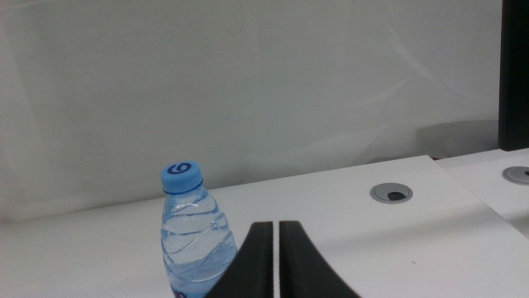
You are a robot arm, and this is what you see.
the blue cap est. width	0.03 m
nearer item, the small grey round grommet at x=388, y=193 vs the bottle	the bottle
